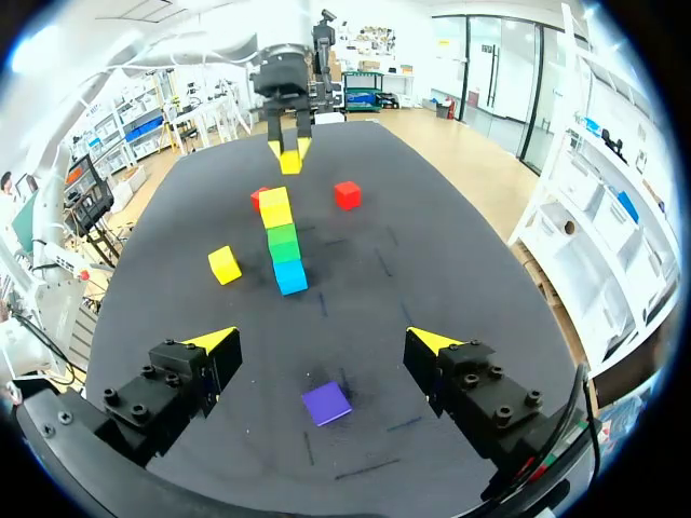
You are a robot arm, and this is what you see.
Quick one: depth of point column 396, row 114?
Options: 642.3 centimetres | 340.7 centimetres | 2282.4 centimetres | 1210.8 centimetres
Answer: 340.7 centimetres
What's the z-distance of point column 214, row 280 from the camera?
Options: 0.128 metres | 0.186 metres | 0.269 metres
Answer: 0.269 metres
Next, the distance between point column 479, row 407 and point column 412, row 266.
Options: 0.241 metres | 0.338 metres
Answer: 0.241 metres
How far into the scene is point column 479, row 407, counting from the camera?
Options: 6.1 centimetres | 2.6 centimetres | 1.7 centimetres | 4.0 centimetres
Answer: 4.0 centimetres
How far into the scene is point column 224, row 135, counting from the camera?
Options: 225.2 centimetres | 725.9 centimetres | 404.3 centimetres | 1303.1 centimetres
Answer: 225.2 centimetres
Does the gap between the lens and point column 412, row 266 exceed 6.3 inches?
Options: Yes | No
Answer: Yes
